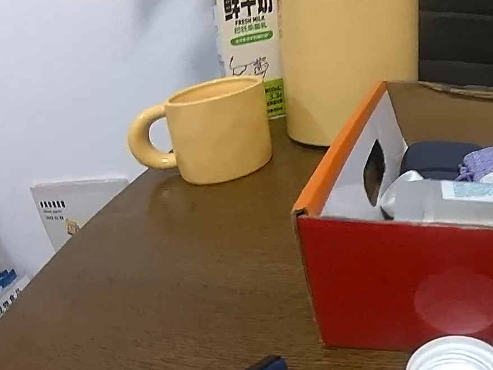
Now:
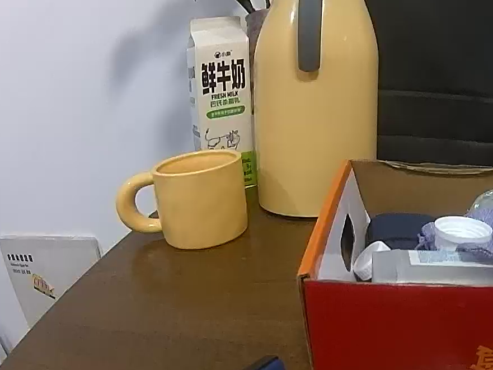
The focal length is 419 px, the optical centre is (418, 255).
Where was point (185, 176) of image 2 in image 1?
[196, 105]
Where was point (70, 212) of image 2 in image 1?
[101, 155]
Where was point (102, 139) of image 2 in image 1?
[130, 78]
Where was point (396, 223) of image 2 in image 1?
[436, 151]
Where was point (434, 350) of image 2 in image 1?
[468, 310]
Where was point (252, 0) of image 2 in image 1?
out of view
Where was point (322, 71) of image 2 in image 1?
out of view
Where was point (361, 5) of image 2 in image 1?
out of view
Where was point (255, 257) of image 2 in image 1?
[275, 191]
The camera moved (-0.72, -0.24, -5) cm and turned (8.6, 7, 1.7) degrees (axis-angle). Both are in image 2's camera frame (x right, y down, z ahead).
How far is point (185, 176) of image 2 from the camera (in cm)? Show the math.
In image 1: (196, 105)
Lens distortion: too large to triangulate
Estimated depth ≈ 32.9 cm
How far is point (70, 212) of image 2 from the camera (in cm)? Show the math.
In image 1: (101, 155)
Lens distortion: too large to triangulate
Estimated depth ≈ 67.8 cm
